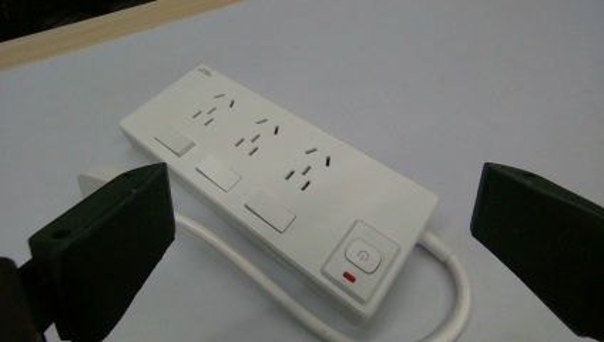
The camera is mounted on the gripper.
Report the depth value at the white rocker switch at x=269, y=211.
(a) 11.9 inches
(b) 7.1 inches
b
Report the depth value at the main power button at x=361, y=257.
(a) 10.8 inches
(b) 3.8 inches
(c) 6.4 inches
c
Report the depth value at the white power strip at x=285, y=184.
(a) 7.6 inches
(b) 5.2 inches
a
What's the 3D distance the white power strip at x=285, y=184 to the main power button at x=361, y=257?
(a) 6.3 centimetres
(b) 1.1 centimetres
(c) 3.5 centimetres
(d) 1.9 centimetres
a
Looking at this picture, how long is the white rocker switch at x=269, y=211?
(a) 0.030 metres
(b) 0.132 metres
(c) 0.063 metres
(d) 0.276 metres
a
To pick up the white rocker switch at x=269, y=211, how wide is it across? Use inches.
0.6 inches
